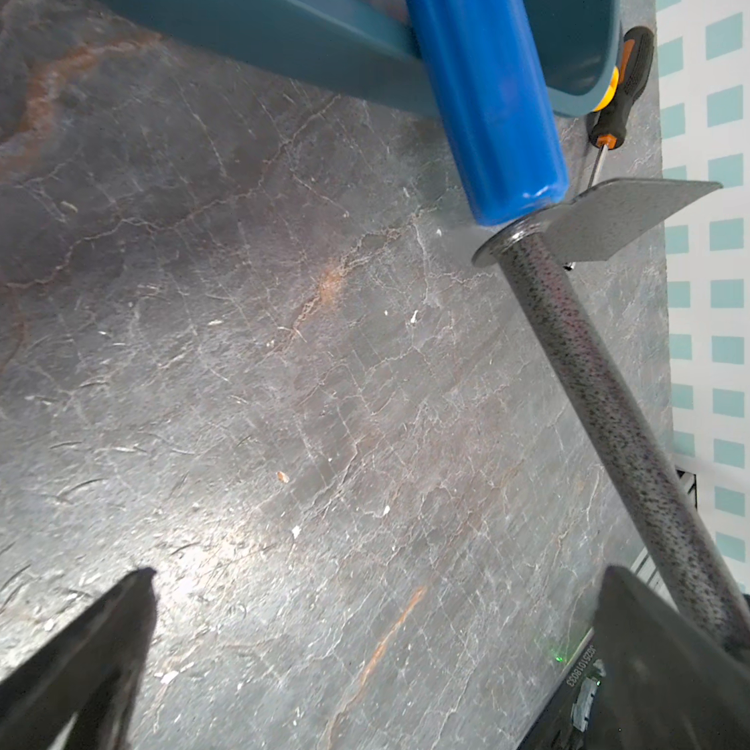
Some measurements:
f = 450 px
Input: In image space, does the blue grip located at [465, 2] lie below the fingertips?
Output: No.
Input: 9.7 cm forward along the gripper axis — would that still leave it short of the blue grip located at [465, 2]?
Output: No
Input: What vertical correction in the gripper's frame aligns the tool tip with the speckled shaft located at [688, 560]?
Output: The up/down move of the end effector in its own frame that lines it up with the speckled shaft located at [688, 560] is 5.4 cm down.
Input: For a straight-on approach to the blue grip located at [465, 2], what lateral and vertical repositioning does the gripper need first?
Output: Slide 2.3 cm to the right and 10.9 cm up.
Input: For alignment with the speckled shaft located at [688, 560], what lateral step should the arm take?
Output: 11.7 cm to the right.
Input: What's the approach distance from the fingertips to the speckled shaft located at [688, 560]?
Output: Something like 5.3 cm.
